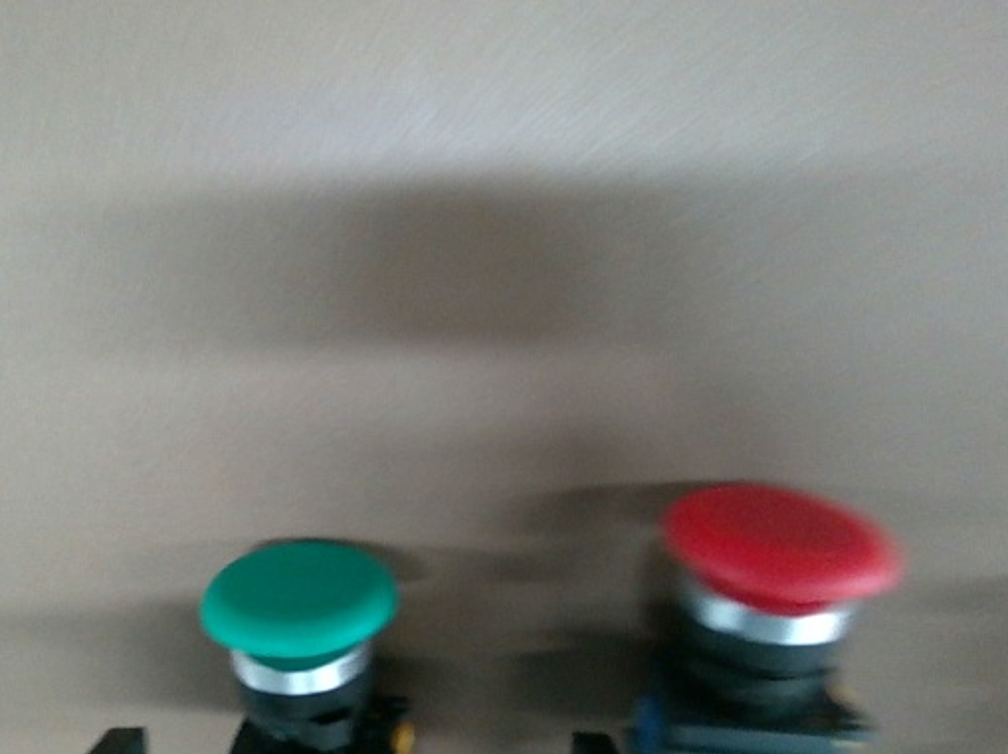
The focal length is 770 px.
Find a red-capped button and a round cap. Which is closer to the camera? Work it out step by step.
Red-capped button: pixel (783, 553), depth ≈ 13.2 cm
Round cap: pixel (300, 598), depth ≈ 15.3 cm
Comparison: 13.2 < 15.3
Answer: red-capped button
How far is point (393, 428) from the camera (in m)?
0.163
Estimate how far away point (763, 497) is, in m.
0.147
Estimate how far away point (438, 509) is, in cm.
16.8
